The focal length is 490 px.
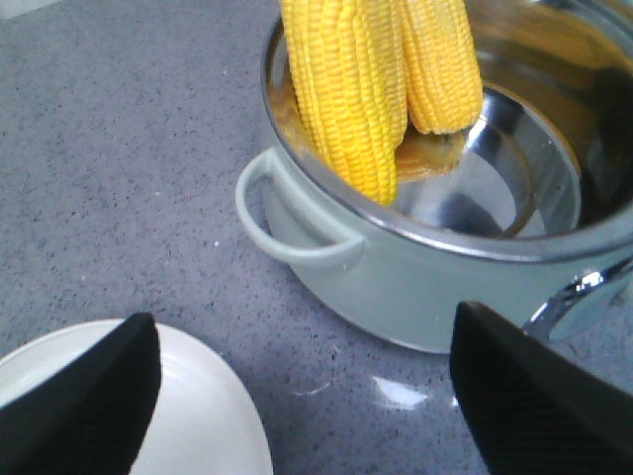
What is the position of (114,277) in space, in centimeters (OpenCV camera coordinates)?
(-13.6, 4.4, 34.7)

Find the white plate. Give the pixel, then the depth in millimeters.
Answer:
(213, 427), 282 millimeters

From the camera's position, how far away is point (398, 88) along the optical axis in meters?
0.31

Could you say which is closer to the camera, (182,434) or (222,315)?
(182,434)

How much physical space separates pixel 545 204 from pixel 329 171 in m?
0.18

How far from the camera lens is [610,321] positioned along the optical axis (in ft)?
1.10

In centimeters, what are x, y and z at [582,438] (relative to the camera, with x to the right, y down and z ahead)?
(4.0, 3.2, 7.1)

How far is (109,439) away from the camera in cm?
9.3

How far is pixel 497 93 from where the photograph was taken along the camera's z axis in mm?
375

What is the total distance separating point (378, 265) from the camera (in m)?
0.24

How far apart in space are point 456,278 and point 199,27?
40.7 centimetres

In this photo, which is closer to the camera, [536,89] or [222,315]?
[222,315]

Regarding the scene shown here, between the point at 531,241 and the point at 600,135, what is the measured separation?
6.06 inches

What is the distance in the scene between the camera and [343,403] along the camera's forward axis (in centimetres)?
30.2

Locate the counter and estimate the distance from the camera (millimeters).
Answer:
[120, 148], 415 millimeters

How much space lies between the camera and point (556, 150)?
1.143 feet

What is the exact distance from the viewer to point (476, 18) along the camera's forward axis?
35.4 cm

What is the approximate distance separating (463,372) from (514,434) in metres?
0.02

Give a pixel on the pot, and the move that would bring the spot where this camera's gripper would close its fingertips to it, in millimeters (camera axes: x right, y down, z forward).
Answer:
[396,287], offset (44, 6, 125)
